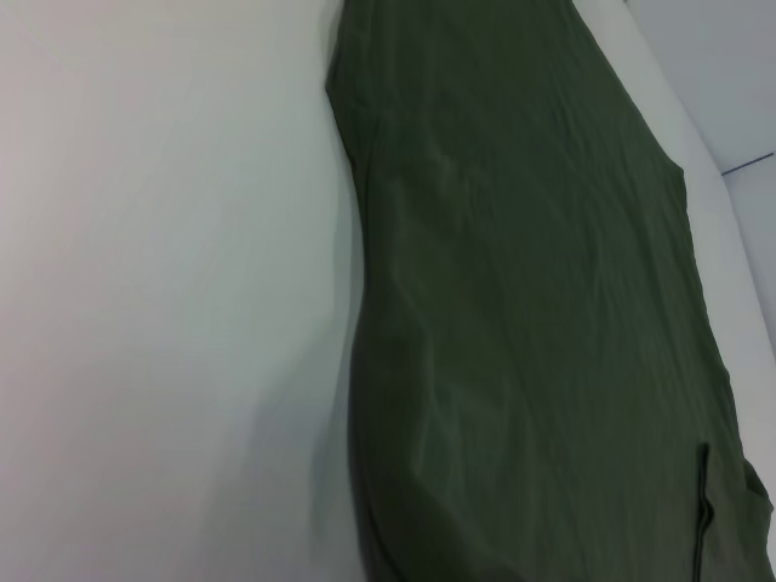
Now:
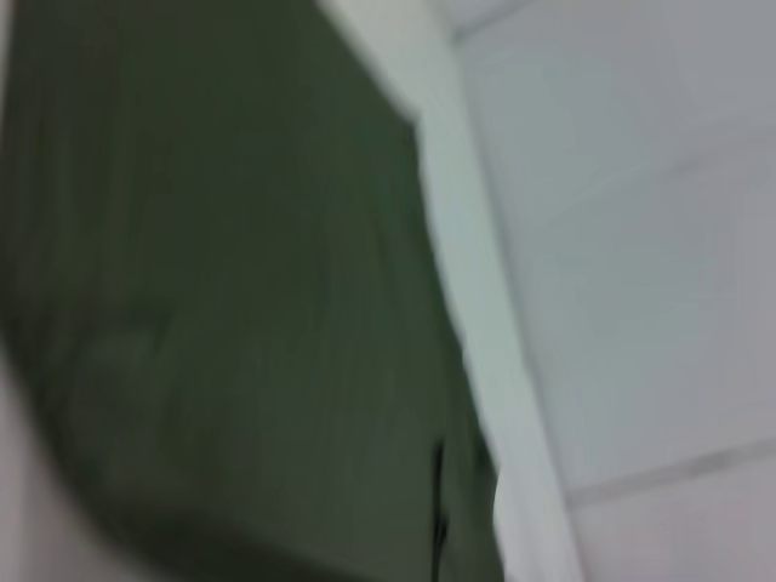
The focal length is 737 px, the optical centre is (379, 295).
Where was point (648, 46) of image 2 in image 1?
out of view
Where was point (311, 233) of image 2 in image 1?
[618, 365]
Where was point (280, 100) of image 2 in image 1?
[587, 218]
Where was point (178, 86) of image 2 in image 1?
[504, 201]
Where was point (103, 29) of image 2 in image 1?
[446, 142]
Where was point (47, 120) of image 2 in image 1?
[400, 232]
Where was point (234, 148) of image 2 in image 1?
[550, 267]
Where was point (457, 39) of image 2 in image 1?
[738, 161]
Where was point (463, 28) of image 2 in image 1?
[746, 150]
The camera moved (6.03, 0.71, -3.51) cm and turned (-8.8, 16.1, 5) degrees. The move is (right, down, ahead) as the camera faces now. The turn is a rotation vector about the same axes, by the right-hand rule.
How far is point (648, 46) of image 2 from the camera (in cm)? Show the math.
In image 1: out of view, so can't triangulate
Depth ≈ 108.0 cm
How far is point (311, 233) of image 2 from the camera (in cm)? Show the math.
In image 1: (618, 365)
Lens distortion: small
Without the rotation = (618, 365) rotated by (8.8, -16.1, -5) degrees = (403, 239)
Disparity in x = 403 - 311 = 92 px
Pixels from centre = 403 - 379 = 24 px
Depth = (focal length × move right - pixels from centre × move ahead) / disparity = (737 × 6.03 - 24 × (-3.51)) / 92 = (4444.11 - (-84.24)) / 92 = 4528.35 / 92 = 49.2 cm
